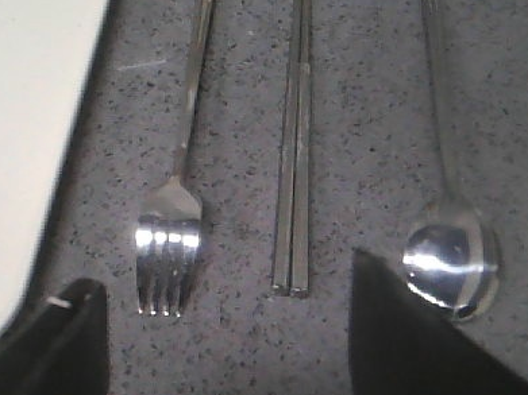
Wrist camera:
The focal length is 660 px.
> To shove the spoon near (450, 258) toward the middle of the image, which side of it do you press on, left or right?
right
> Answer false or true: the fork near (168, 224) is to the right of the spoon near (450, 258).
false
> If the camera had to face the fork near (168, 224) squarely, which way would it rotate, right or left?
left
